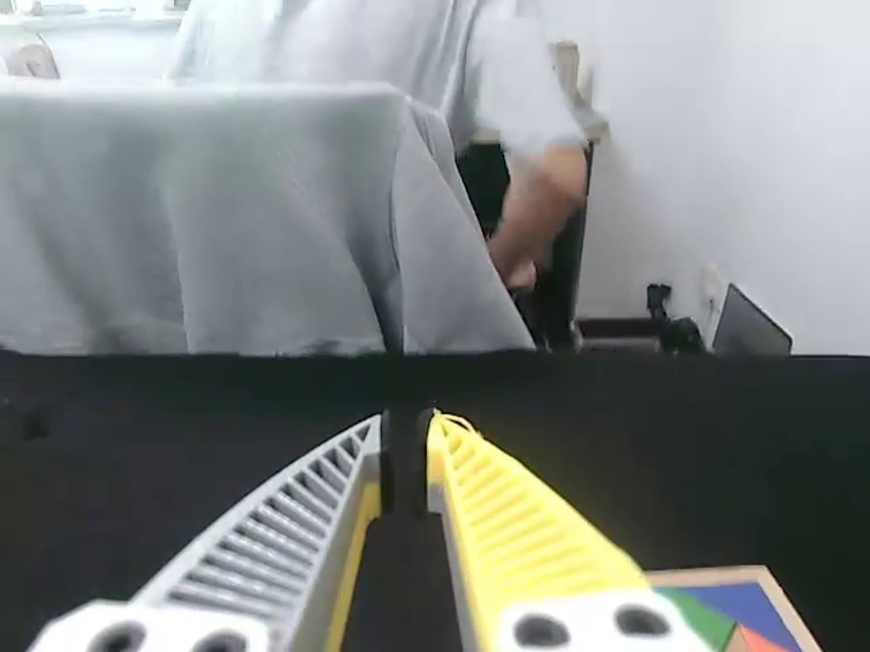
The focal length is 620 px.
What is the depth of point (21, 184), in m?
0.474
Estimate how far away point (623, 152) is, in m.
2.127
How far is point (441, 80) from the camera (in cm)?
83.4
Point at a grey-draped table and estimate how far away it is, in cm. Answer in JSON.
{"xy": [205, 219], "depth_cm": 49.5}
